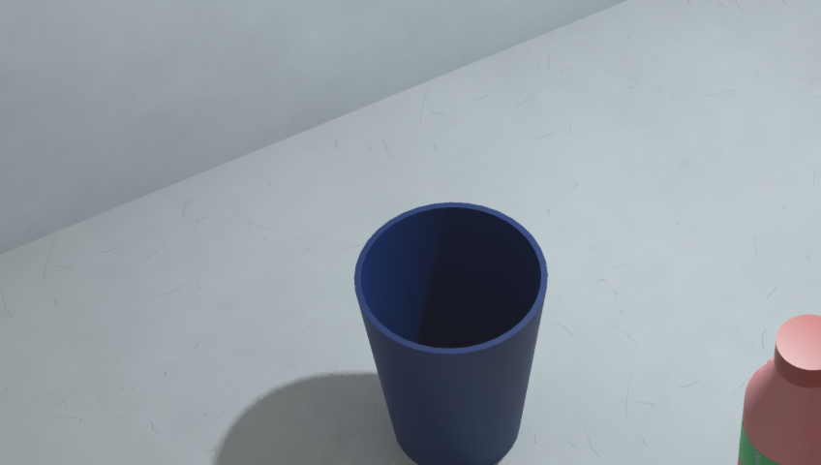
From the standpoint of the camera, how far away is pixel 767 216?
1.365 metres

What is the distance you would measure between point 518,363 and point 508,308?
0.055m

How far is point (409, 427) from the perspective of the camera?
1.247m

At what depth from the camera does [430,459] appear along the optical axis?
1.263 meters

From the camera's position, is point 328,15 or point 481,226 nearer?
point 481,226

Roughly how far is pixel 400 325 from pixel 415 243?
0.156ft

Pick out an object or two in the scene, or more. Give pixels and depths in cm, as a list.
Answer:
- cup (452,303): 127.2 cm

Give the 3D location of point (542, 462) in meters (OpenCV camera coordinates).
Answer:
(0.064, 0.111, 1.273)

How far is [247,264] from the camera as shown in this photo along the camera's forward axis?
135.8 centimetres

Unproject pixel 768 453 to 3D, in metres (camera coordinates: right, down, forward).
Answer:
(0.157, 0.097, 1.164)

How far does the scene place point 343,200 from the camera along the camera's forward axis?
54.45 inches

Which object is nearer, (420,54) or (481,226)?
(481,226)

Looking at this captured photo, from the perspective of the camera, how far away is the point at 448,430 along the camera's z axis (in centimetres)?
123.4

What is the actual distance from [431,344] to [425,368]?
10.0 centimetres

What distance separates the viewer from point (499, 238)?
1.232 metres

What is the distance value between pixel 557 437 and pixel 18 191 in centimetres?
30.1

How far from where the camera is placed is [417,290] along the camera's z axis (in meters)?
1.260
